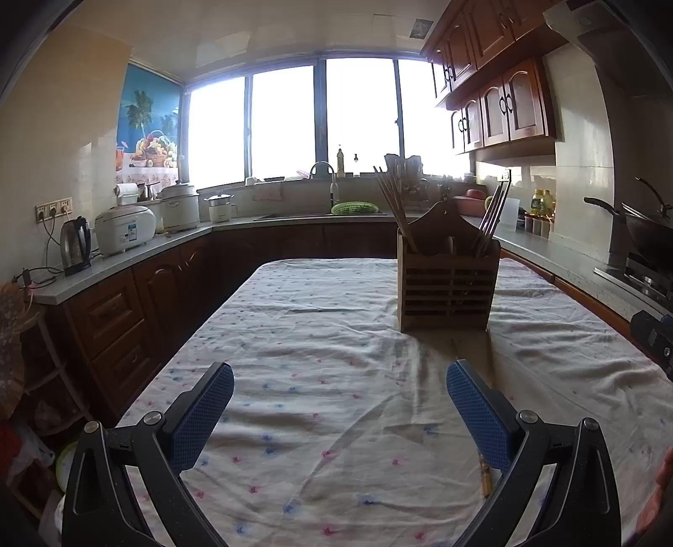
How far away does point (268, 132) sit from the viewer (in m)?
1.90

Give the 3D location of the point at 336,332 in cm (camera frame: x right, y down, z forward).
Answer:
(-0.6, 6.5, 37.4)

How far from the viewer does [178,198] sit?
130.3cm

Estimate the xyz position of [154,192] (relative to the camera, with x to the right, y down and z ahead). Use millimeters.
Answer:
(-1385, -709, 1466)

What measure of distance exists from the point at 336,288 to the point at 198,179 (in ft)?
7.36

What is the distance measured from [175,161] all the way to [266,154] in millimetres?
882

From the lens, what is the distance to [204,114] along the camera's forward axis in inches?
70.51

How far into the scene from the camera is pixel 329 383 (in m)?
0.27

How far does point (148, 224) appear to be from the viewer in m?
1.04

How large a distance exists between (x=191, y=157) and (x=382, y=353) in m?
2.56

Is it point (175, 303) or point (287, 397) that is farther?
point (175, 303)

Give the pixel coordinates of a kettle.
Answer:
[75, 246]

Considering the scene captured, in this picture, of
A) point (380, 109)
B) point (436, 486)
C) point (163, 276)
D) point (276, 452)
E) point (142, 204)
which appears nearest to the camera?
point (436, 486)

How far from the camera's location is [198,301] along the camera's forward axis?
51.96 inches

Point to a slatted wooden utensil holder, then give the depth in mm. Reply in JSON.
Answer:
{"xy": [445, 286], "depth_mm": 341}

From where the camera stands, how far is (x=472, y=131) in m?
1.34

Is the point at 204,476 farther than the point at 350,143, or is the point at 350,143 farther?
the point at 350,143

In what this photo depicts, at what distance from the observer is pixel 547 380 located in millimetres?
228

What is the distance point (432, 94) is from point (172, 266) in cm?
225.0

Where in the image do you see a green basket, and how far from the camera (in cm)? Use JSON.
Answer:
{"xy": [353, 208], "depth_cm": 150.2}
